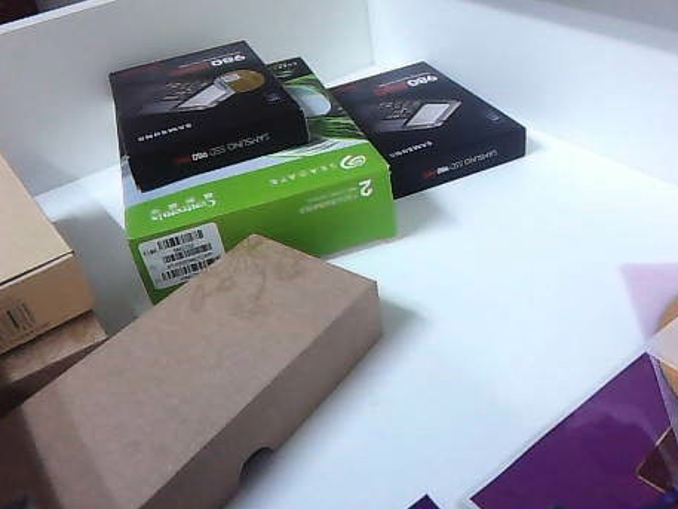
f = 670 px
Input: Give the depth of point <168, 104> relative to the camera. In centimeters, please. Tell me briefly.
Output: Its depth is about 40.5 centimetres.
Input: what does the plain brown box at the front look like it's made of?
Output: cardboard
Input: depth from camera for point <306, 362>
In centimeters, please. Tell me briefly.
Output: About 28.4 centimetres.
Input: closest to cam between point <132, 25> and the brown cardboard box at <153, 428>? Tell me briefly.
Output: The brown cardboard box at <153, 428> is in front.
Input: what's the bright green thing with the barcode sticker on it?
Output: a seagate product box
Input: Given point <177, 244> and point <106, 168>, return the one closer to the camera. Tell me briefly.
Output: Point <177, 244>, I think.
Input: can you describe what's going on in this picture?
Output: several product boxes are sitting on a white surface with white walls behind them. there are black samsung ssd boxes and a green seagate box toward the back, with plain brown boxes in front and to the left. some flat purple items are partly visible at the lower right.
